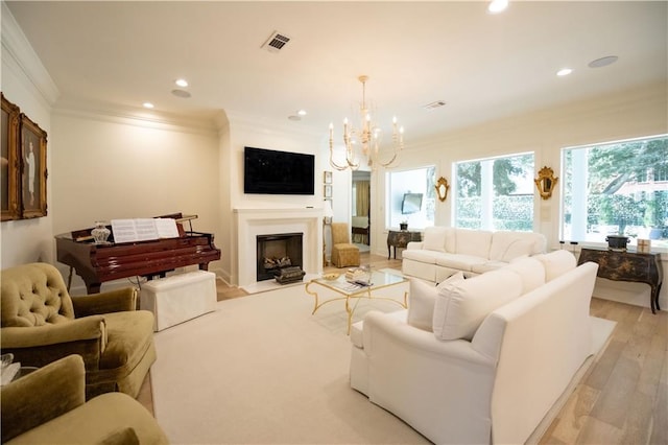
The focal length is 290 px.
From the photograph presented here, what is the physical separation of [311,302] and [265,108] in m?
2.90

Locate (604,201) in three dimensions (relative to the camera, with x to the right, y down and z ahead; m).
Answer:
(3.97, -0.31, 4.20)

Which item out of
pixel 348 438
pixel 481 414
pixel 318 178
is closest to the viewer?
pixel 481 414

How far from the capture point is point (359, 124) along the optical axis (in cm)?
518

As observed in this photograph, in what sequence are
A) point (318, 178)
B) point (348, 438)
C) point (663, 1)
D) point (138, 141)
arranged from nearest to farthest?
point (348, 438) → point (663, 1) → point (138, 141) → point (318, 178)

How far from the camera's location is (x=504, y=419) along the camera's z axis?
1.44 m

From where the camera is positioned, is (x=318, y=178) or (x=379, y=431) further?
(x=318, y=178)

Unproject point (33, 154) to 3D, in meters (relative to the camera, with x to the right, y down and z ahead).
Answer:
(-3.25, -0.74, 3.10)

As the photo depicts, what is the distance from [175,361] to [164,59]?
287 cm

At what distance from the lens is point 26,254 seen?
3021 mm

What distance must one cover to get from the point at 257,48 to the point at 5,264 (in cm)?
295

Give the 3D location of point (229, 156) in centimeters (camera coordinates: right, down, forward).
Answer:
(-169, -107, 461)

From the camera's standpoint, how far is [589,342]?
2486 mm

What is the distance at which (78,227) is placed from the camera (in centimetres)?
412

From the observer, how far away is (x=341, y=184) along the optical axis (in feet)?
22.5

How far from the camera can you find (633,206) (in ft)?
13.0

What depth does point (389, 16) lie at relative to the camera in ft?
7.24

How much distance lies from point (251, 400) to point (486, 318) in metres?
1.63

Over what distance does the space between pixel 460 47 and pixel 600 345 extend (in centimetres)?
311

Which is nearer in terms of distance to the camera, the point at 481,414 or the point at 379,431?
the point at 481,414

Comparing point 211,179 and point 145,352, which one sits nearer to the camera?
point 145,352

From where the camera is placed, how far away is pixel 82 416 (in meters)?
1.19

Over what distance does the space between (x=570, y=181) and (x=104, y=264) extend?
20.3ft
